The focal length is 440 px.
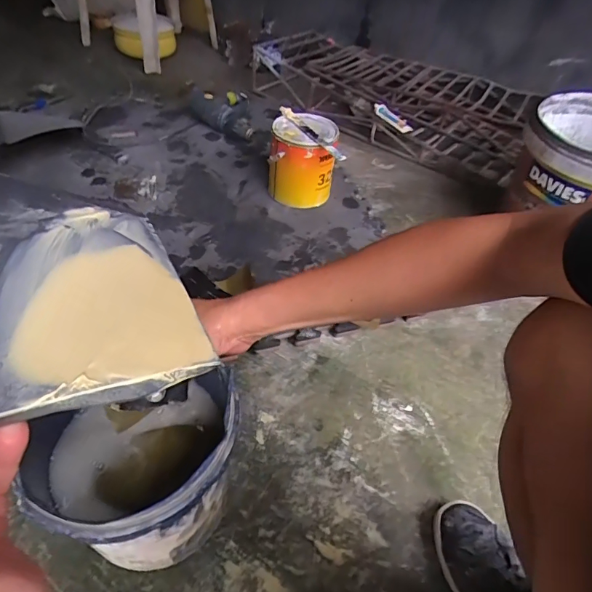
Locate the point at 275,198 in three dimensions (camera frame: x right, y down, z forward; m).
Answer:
(-0.053, -0.248, 1.109)

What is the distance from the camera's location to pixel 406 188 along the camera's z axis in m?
1.274

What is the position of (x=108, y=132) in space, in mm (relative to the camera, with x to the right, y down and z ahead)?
(-553, -483, 1286)

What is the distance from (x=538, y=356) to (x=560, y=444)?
2.40 inches

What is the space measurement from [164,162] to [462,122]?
961mm

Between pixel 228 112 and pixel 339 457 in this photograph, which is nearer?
pixel 339 457

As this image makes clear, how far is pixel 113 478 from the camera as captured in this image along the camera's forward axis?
0.493m

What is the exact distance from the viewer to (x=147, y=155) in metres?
1.189

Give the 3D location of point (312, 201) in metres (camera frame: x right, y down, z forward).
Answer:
(0.041, -0.238, 1.096)

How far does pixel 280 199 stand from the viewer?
1104mm

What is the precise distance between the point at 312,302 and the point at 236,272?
48.8cm

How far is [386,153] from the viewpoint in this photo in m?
1.326

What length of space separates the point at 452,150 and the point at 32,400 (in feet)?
4.412

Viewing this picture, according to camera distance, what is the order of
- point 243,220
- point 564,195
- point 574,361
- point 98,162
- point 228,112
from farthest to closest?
point 228,112, point 98,162, point 243,220, point 564,195, point 574,361

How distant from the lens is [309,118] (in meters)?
1.044

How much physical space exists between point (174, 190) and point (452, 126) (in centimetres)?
96.1

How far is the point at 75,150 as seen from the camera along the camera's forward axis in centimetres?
119.4

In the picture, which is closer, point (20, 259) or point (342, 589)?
point (20, 259)

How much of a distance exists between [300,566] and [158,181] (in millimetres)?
927

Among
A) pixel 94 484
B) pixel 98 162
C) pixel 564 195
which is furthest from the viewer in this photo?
pixel 98 162

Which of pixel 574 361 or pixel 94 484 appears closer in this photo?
pixel 574 361

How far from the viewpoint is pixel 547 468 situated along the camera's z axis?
30.9 cm

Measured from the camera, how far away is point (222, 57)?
1923 millimetres
